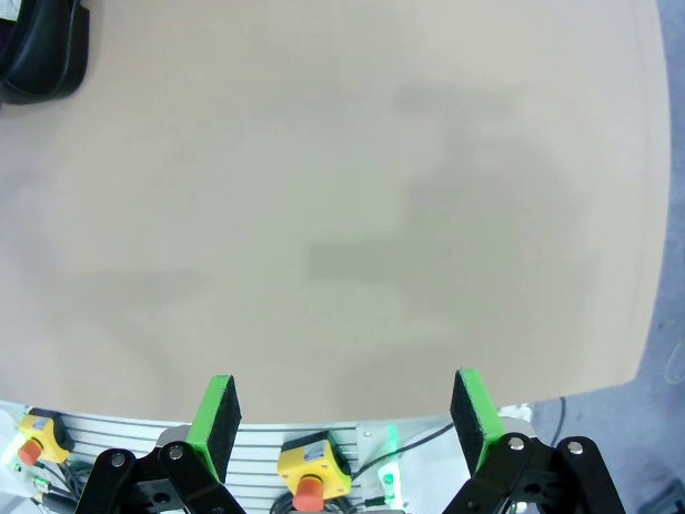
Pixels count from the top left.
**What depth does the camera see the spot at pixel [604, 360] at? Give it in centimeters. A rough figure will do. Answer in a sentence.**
The camera is separated from the spot at pixel [604, 360] by 32 cm.

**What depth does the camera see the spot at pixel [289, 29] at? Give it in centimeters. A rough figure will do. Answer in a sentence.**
The camera is separated from the spot at pixel [289, 29] by 25 cm.

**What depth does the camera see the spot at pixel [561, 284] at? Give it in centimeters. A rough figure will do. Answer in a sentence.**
The camera is separated from the spot at pixel [561, 284] by 30 cm.

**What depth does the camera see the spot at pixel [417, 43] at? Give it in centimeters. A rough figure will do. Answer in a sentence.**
The camera is separated from the spot at pixel [417, 43] by 25 cm.

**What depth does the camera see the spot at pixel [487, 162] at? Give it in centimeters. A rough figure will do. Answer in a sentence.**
The camera is separated from the spot at pixel [487, 162] by 27 cm.

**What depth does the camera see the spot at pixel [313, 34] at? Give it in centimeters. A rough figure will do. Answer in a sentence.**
The camera is separated from the spot at pixel [313, 34] by 25 cm.

